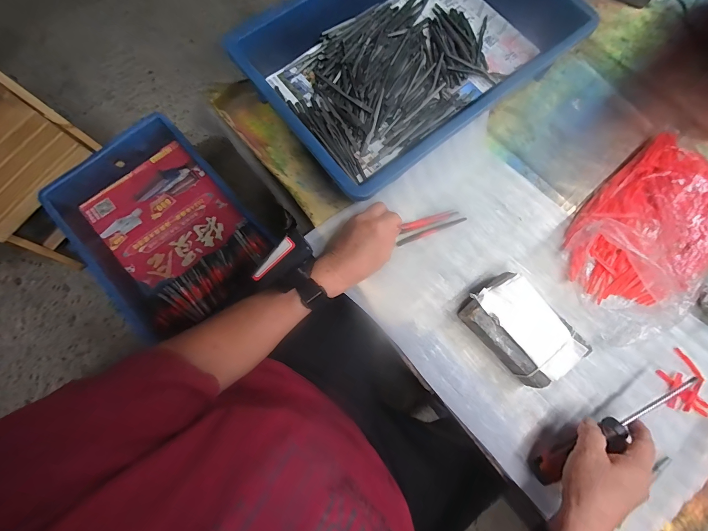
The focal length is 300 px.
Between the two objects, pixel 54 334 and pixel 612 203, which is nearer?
pixel 612 203

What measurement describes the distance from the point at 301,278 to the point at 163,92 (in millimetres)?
1068

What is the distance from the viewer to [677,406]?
371 mm

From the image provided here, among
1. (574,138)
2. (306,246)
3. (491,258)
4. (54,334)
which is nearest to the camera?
(306,246)

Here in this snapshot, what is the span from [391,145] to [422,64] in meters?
0.14

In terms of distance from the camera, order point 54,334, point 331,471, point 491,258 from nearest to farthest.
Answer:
point 331,471, point 491,258, point 54,334

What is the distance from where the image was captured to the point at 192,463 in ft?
0.64

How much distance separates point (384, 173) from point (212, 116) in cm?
29.3

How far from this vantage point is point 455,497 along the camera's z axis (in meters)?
0.39

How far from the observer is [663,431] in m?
0.36

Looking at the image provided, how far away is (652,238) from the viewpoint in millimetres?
364

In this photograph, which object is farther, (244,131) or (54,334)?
(54,334)

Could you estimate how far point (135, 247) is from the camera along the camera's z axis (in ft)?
2.09

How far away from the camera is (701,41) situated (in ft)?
1.64

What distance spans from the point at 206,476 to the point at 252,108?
0.47m

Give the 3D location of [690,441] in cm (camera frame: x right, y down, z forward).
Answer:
(40.4, 21.1, 36.3)

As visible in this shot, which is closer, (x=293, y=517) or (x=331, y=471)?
(x=293, y=517)

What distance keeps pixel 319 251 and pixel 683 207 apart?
469 millimetres

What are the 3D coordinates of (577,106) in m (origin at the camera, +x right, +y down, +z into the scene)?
(0.341, -0.243, 0.462)

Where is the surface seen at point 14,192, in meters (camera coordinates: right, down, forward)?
(-0.775, -0.167, 0.690)

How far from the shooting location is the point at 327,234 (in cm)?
39.7

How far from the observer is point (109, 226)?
64.7cm

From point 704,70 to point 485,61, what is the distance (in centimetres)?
35.9
